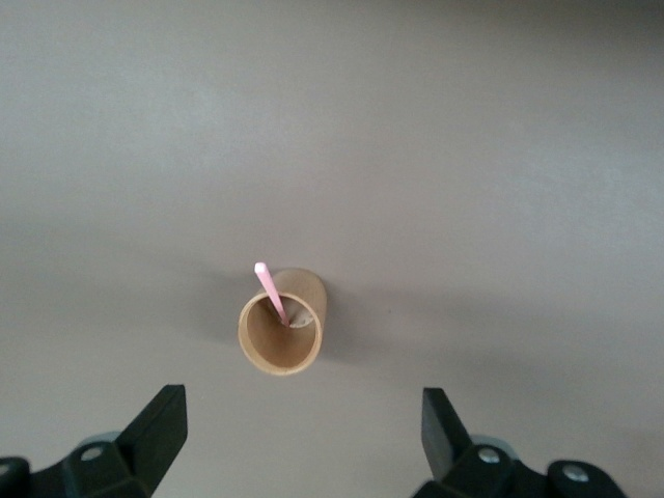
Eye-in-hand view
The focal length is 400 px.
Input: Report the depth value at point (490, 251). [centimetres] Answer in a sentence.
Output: From where the picture was taken, point (490, 251) is about 47.6 centimetres away.
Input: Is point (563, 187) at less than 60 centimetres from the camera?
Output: yes
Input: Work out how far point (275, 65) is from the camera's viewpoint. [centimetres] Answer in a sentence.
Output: In camera coordinates, point (275, 65) has a depth of 45.0 centimetres.
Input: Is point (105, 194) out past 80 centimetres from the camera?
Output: no
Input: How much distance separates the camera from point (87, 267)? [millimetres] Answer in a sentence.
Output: Point (87, 267) lies at roughly 493 millimetres from the camera.
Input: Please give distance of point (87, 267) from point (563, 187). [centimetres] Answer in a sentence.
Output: Point (563, 187) lies at a distance from point (87, 267) of about 57.9 centimetres.
